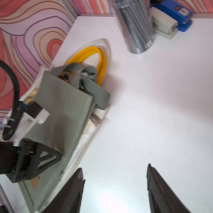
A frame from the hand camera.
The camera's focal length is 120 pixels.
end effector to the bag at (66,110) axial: 9.1 in
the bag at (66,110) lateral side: left
